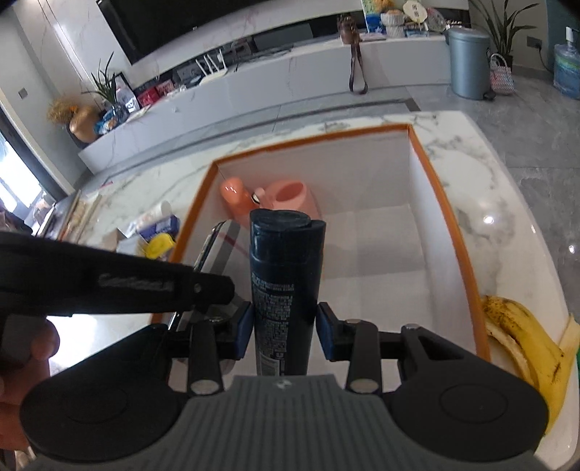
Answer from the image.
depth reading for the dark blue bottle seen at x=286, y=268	10.6 centimeters
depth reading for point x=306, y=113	142.3 centimeters
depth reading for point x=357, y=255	29.4 centimeters
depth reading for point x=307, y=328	11.7 centimeters
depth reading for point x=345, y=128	46.1 centimeters
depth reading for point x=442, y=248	18.4 centimeters
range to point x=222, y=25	134.7 centimeters
